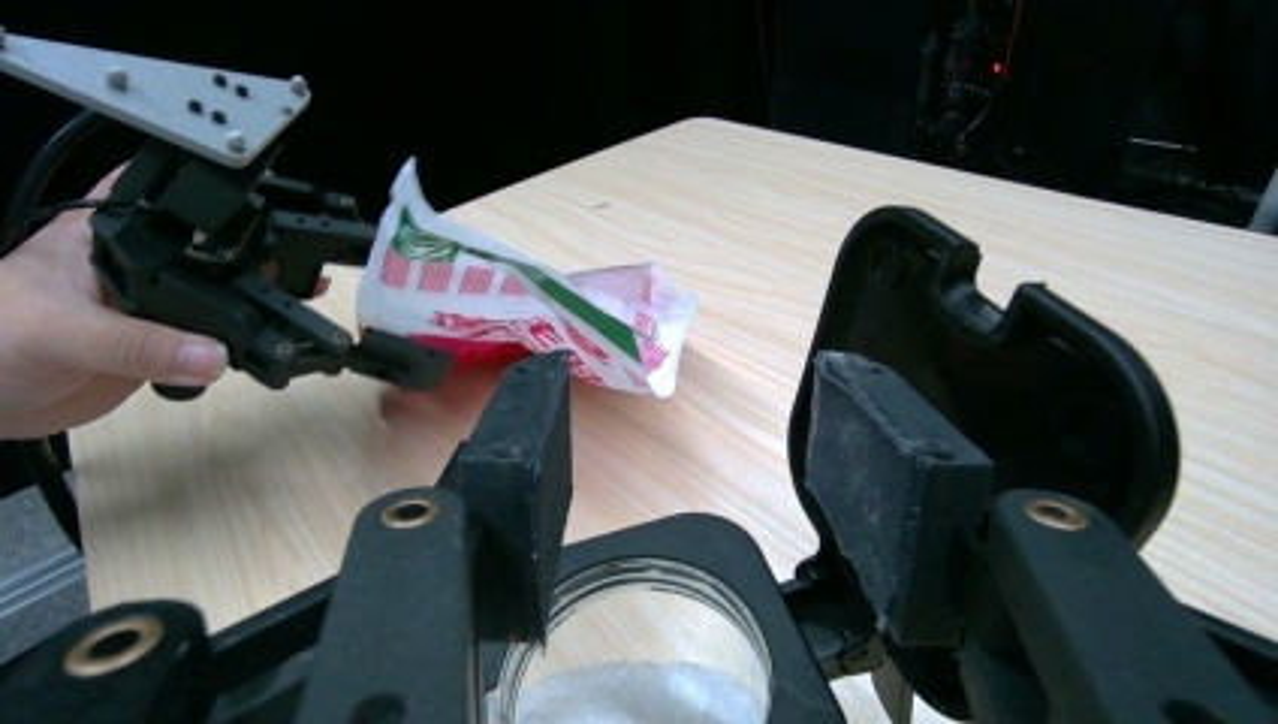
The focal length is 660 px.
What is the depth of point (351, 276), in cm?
49.1
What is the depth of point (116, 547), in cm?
29.5
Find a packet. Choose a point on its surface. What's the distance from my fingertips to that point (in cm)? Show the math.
Where the fingertips would meet: at (689, 399), depth ≈ 11.2 cm
Packet: at (453, 294), depth ≈ 26.4 cm
Ahead = object depth - fingertip depth = 26.4 - 11.2 = 15.2 cm
Right of the fingertips ≈ -8.3 cm
Down from the fingertips ≈ -3.4 cm
Straight-line distance = sqrt(ahead^2 + right^2 + down^2) = sqrt(15.2^2 + (-8.3)^2 + (-3.4)^2) = 17.6 cm
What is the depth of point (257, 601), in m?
0.26
